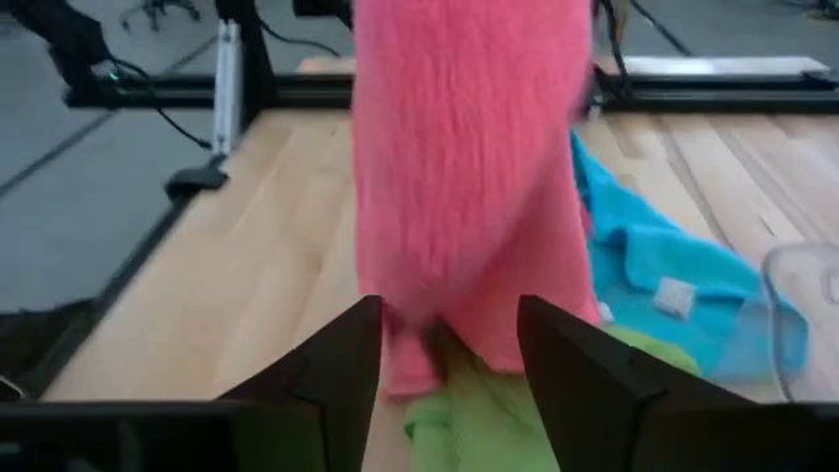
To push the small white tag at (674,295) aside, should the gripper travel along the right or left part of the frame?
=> right
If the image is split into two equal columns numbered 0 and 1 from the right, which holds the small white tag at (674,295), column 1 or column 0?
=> column 0
